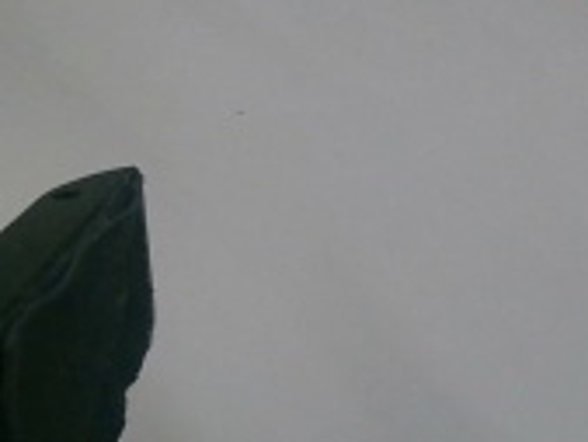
[request] What depth does the camera see the spot at pixel column 116, row 193 at?
[reply] ~9.2 cm
[request] Which is farther away in this picture, the spot at pixel column 356, row 92 or the spot at pixel column 165, row 182?
[reply] The spot at pixel column 356, row 92
[request] So how far away from us is the spot at pixel column 506, row 106 in this picture?
[reply] ~31.5 cm
[request] Could you check if the spot at pixel column 109, row 297 is closer to the camera than 6 cm? (Y/N)
[reply] N
